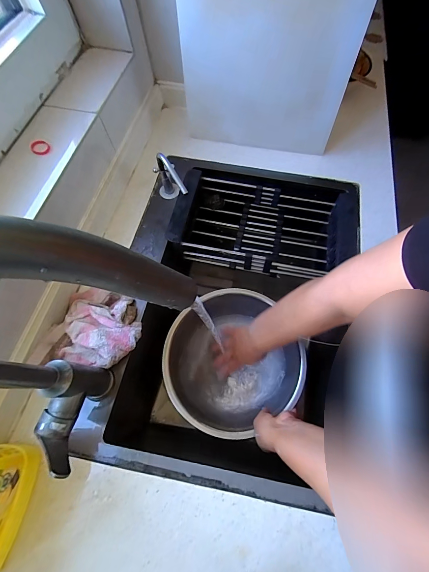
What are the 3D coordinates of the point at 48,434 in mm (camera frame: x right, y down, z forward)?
(-196, 173, 360)

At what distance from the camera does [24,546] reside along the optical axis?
39.7 centimetres

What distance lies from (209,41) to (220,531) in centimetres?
75.9

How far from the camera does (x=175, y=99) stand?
2.274ft

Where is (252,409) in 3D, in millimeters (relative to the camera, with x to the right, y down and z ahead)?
(86, 261, 618)

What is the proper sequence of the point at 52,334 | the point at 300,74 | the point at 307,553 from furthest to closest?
the point at 300,74 → the point at 52,334 → the point at 307,553

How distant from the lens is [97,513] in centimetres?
40.2

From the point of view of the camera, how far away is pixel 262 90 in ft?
1.827

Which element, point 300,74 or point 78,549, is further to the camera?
point 300,74

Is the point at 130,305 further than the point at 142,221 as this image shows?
No

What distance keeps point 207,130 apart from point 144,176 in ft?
0.616

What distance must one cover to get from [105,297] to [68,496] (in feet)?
0.921

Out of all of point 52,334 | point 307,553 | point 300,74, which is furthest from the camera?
point 300,74

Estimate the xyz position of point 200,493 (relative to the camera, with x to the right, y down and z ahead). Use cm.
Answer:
(-1.7, 27.8, 40.2)

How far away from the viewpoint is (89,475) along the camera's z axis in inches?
16.45

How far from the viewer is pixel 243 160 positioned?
0.649 meters

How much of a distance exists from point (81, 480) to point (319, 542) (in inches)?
12.94

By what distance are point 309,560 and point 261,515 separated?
76 millimetres

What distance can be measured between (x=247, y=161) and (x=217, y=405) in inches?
22.41

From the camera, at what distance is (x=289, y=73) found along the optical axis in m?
0.528

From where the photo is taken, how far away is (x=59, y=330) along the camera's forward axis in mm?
478

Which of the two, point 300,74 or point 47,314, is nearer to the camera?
point 47,314

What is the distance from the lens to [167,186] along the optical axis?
591 millimetres
